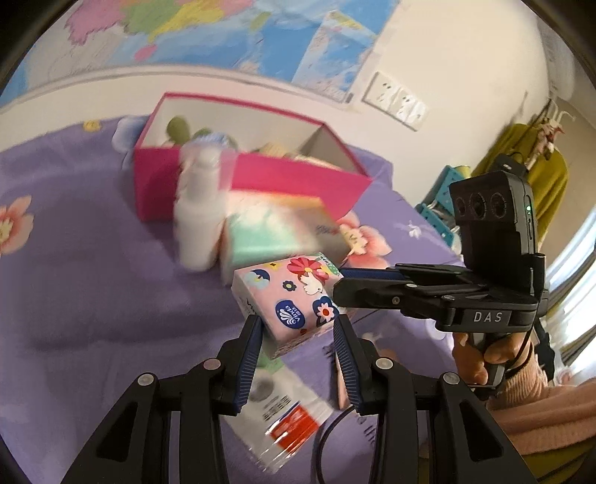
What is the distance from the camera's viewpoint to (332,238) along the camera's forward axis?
23.0 centimetres

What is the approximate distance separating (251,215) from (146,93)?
315 millimetres

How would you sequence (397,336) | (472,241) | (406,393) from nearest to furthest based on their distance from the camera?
(406,393) < (472,241) < (397,336)

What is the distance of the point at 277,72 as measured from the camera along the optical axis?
0.310 metres

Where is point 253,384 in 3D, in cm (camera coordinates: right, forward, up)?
(-3.4, 15.4, -9.3)

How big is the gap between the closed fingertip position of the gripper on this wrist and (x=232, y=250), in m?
0.081

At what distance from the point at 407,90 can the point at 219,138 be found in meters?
0.509

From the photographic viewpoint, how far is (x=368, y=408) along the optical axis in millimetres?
66

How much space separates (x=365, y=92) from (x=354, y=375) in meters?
0.551

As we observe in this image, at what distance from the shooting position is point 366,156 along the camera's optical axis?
543 mm

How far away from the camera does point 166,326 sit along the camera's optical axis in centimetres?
16.0

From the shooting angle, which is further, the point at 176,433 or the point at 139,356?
the point at 139,356

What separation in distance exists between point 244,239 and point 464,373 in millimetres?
233

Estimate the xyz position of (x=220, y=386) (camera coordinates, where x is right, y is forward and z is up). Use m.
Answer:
(-0.028, 0.070, -0.045)

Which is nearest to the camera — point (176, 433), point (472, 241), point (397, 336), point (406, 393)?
point (406, 393)

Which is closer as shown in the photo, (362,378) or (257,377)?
(362,378)

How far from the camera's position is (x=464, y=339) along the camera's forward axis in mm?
153

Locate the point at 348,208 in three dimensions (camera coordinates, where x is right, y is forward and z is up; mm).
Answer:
(73, 326, 78)

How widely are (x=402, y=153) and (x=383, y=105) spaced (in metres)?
0.209

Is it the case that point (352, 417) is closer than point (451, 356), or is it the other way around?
point (352, 417)

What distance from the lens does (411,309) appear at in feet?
0.405

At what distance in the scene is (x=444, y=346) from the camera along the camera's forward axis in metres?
0.268

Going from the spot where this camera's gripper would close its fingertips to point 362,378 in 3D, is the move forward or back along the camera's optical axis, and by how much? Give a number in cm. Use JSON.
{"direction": "back", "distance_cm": 5.7}

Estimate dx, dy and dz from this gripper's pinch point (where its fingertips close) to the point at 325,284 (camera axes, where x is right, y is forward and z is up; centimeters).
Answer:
(1.7, 1.9, 2.0)

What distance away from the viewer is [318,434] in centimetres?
14.8

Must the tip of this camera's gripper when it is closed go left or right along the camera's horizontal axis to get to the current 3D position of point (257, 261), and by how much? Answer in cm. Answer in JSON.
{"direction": "left", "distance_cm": 3.4}

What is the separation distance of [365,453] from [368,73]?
2.061ft
